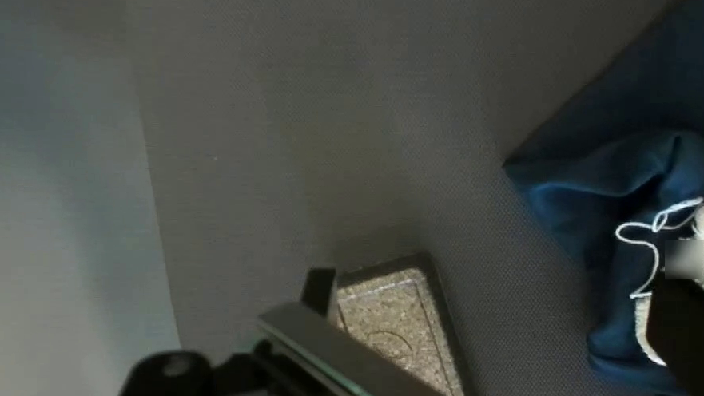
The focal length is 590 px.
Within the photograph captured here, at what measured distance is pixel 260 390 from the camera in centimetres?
10.8

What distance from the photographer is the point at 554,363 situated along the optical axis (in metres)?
0.278

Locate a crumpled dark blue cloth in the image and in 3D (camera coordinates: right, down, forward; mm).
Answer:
(634, 169), at (113, -11, 230)

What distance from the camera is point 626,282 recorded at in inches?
9.43

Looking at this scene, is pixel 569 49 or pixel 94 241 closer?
pixel 569 49

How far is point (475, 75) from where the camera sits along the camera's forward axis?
269 millimetres

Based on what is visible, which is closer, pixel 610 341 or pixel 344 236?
pixel 610 341

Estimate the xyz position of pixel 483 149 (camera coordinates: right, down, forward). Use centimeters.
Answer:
(6.2, -2.3, 27.2)

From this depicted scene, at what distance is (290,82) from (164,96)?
6.9 cm

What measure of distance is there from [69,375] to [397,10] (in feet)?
1.104

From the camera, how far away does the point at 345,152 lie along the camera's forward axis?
0.946 ft

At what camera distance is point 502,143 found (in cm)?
27.0

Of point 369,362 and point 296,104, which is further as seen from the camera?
point 296,104

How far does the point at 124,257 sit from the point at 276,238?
14.2 cm

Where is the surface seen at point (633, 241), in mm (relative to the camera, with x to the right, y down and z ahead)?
(117, 18, 237)

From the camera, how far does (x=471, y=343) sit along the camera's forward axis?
0.287 metres

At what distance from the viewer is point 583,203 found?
24.8cm

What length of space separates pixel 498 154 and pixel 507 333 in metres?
0.088
